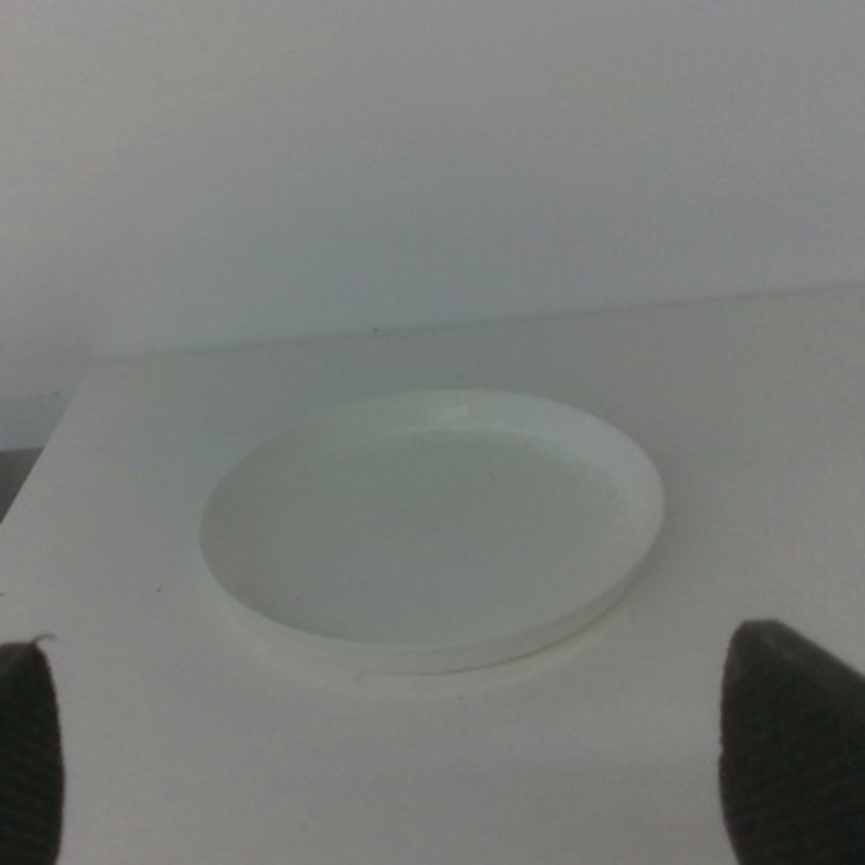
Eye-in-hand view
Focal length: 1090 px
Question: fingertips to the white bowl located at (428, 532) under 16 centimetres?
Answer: no

